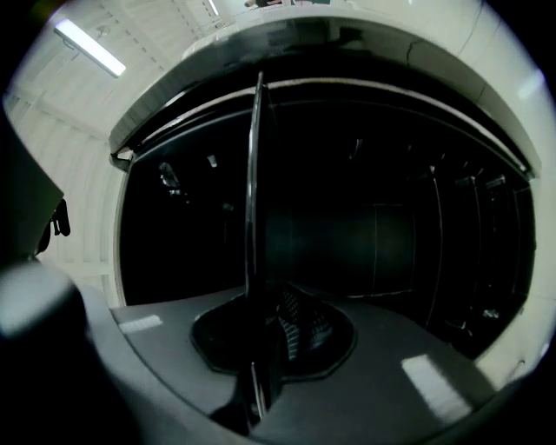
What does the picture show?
A fisheye view of a dark, box-like interior with grey gripper parts in front and a pale room around it.
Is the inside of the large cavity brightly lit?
No, it's very dark.
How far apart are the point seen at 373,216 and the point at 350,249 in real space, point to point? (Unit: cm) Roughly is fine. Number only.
12
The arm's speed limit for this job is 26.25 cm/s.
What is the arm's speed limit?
26.25 cm/s
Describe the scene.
A wide, rounded view shows a large, very dark cavity with a pale rim, and thin lines and small glints inside it. A thin dark upright piece crosses the view, with grey gripper-like parts in the foreground. Pale walls or ceiling and a bright light strip are visible around the edges.
